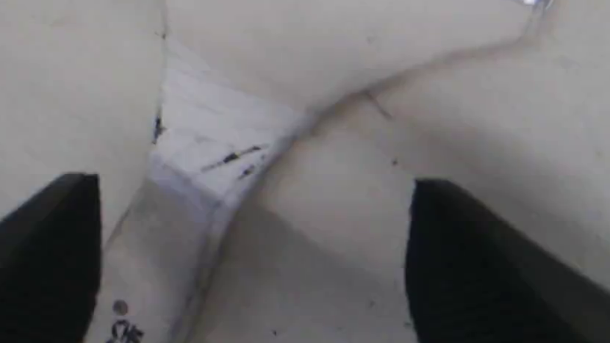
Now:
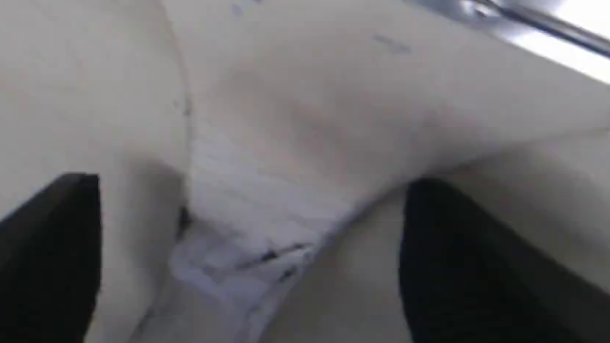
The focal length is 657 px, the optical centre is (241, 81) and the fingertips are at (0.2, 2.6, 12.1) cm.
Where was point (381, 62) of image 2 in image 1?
out of view
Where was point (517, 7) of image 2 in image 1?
out of view
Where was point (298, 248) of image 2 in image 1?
[255, 150]
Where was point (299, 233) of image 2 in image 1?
[256, 137]
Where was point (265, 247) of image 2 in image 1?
[227, 151]
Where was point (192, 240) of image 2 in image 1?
[165, 146]
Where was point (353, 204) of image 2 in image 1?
[302, 111]
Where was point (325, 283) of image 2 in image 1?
[278, 181]
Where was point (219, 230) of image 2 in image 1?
[188, 136]
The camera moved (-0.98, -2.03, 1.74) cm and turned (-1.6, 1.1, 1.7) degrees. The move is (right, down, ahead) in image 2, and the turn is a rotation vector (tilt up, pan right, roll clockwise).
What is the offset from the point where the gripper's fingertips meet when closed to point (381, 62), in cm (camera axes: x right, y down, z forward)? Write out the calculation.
Match in image 1: out of view, so can't triangulate
Depth by eye ~ 11.9 cm
Right of the camera = (x - centre x) * depth / focal length = (381 - 241) * 11.9 / 657 = 2.5 cm
Down from the camera = (y - centre y) * depth / focal length = (62 - 81) * 11.9 / 657 = -0.3 cm
From the fingertips = (right, down, depth) - fingertips = (2.5, -0.3, 11.9) - (0.2, 2.6, 12.1) = (2.3, -2.9, -0.2) cm
Between the fingers? no
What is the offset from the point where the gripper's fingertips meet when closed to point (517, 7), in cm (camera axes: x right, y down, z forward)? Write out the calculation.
Match in image 1: out of view, so can't triangulate
Depth by eye ~ 11.1 cm
Right of the camera = (x - centre x) * depth / focal length = (517 - 241) * 11.1 / 657 = 4.7 cm
Down from the camera = (y - centre y) * depth / focal length = (7 - 81) * 11.1 / 657 = -1.3 cm
From the fingertips = (right, down, depth) - fingertips = (4.7, -1.3, 11.1) - (0.2, 2.6, 12.1) = (4.5, -3.9, -1.0) cm
Between the fingers? no
